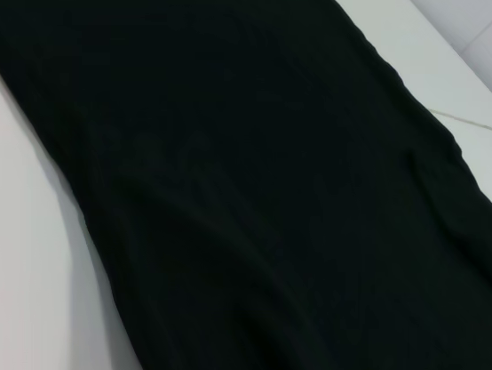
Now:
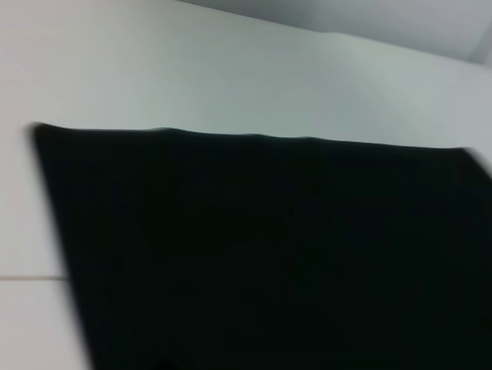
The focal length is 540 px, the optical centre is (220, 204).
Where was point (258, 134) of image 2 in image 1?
out of view
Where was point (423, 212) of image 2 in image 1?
[271, 13]
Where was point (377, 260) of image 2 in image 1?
[230, 33]
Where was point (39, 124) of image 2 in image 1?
out of view
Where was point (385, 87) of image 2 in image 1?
out of view
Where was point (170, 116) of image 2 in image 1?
out of view
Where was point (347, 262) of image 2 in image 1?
[205, 27]
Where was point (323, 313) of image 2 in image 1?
[181, 52]
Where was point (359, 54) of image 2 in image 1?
out of view
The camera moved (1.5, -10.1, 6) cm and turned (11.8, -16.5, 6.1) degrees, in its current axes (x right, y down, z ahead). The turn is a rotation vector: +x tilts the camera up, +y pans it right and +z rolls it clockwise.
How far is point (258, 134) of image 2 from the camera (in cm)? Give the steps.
In image 1: out of view, so can't triangulate
Estimated depth ≈ 52.4 cm
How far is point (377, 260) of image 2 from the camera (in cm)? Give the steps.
In image 1: (230, 33)
Lens distortion: small
Without the rotation = (230, 33) rotated by (-11.8, 16.5, -6.1) degrees = (374, 137)
Shift in y = 137 - 260 = -123 px
Pixels from centre = 137 - 204 = -67 px
Depth = (focal length · move down - pixels from centre · move ahead) / shift = (540 · (-10.1) - (-67) · 6) / (-123) = (-5454 - (-402)) / (-123) = -5052 / (-123) = 41.1 cm
